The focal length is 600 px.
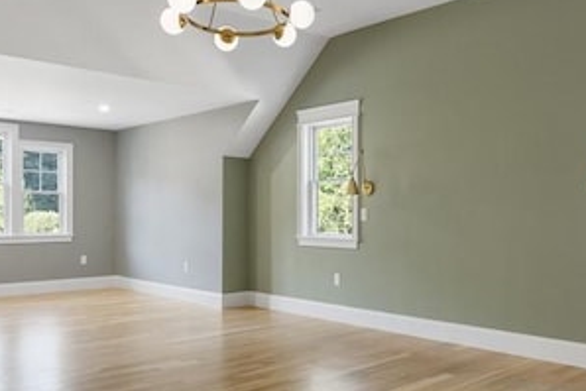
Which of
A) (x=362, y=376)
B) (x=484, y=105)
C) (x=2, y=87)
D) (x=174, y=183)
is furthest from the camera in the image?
(x=174, y=183)

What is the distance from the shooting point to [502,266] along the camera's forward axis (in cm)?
509

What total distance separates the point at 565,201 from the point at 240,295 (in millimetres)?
4404

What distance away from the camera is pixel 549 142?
4808mm

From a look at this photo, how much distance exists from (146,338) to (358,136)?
3000 mm

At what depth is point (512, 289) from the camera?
5.02m

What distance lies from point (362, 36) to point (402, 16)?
557mm

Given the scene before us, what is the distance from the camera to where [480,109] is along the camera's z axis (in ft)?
17.5

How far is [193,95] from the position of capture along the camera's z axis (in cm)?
686

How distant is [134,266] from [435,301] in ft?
17.5

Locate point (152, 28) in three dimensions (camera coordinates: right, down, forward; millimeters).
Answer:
(-1273, -1526, 5572)

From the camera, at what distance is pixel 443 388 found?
405cm

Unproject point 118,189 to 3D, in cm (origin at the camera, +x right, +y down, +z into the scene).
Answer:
(-276, -9, 974)

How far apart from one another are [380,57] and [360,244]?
1.99 meters

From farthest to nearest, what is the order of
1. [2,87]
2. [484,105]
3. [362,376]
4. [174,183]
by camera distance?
1. [174,183]
2. [2,87]
3. [484,105]
4. [362,376]

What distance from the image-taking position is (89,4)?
5.12m

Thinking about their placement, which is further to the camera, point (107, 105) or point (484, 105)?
point (107, 105)

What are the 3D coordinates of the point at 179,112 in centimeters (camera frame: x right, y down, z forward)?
(-149, -110, 811)

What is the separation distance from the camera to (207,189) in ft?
26.2

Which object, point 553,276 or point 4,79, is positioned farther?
point 4,79

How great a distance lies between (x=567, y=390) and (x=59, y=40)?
483 centimetres

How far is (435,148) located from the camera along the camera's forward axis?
5710mm

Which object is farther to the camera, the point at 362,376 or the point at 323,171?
the point at 323,171
